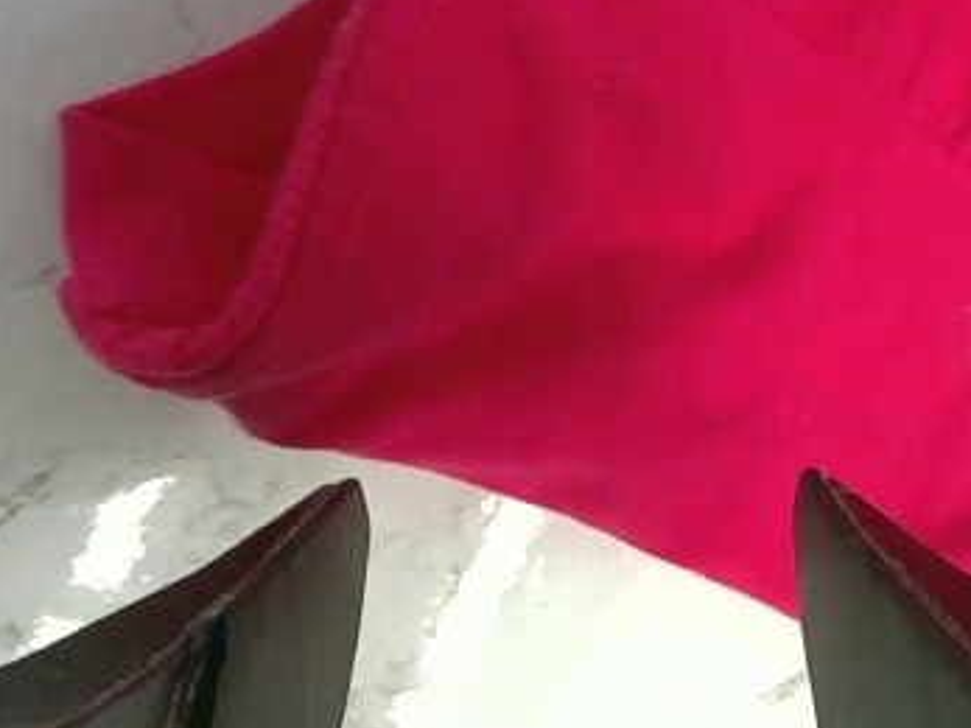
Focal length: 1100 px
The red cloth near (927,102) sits 0.112 meters from the gripper's fingertips.
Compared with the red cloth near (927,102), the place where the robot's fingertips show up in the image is lower.
